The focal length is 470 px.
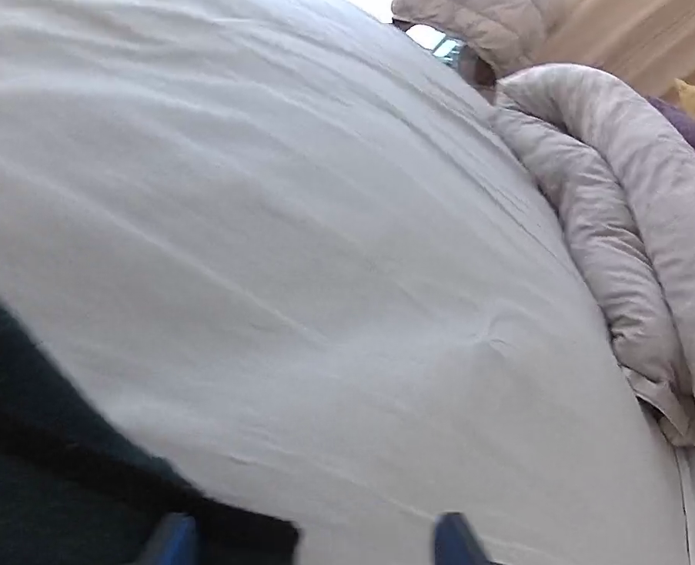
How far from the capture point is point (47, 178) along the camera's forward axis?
0.159 meters

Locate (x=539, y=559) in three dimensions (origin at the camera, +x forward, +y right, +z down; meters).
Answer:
(0.207, 0.108, 0.142)

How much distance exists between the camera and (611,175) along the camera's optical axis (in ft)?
2.358

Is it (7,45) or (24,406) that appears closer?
(24,406)

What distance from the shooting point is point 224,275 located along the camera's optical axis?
0.611 feet

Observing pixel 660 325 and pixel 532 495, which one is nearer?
pixel 532 495

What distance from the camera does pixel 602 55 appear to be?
1624 mm

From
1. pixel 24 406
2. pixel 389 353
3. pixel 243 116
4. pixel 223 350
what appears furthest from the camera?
pixel 243 116

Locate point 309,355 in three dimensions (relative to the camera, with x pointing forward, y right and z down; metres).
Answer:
(0.189, -0.015, 0.029)

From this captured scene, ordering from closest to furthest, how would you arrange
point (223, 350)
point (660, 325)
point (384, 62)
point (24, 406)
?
point (24, 406) < point (223, 350) < point (660, 325) < point (384, 62)

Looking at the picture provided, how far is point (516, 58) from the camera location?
1.601 m

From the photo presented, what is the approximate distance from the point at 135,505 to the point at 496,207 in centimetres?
49.2

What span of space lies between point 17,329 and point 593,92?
0.981 m

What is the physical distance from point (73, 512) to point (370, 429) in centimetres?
12.2

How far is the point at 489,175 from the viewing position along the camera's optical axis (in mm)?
589

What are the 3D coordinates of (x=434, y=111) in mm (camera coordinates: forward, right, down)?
(626, 121, -243)

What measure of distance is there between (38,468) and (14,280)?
64 mm

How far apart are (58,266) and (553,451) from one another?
0.980 feet

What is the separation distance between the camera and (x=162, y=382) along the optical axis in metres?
0.137

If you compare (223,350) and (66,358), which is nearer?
(66,358)

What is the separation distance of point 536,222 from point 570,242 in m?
0.131

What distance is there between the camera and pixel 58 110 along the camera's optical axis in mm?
187

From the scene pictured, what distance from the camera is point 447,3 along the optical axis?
1.516 meters
